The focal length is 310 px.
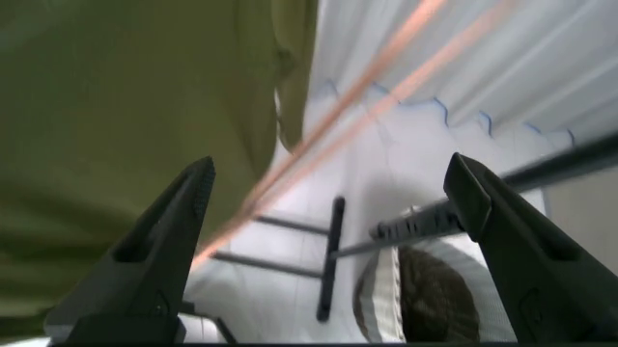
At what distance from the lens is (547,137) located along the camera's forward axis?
1.297 m

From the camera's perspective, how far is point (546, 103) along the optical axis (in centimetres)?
109.6

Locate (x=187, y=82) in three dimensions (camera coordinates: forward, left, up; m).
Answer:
(0.263, 0.101, 0.078)

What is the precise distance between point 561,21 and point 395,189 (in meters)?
0.663

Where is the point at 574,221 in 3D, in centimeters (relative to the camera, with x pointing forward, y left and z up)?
(111.0, -97.6, -17.4)

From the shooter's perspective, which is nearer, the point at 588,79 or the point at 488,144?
the point at 588,79

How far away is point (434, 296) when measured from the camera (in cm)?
97.3

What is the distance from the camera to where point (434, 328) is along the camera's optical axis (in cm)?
97.7

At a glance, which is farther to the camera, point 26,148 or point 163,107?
point 163,107

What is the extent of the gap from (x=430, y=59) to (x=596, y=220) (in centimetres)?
79.9

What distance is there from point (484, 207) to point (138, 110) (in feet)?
0.816

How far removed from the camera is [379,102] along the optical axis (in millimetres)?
1224

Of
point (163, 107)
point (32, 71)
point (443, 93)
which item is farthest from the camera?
point (443, 93)

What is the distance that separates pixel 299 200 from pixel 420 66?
0.618 m

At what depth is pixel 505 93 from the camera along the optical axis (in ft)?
3.617

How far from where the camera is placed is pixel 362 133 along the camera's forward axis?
1.181 m

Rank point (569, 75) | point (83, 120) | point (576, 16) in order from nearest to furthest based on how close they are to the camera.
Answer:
point (83, 120) → point (576, 16) → point (569, 75)

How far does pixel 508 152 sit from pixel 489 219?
4.401ft

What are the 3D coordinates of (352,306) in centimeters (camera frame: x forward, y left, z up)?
(99.7, -15.1, -43.1)

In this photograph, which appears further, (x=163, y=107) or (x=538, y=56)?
(x=538, y=56)

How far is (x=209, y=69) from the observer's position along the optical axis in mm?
272

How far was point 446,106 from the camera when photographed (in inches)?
48.83

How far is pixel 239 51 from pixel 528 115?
1.251m
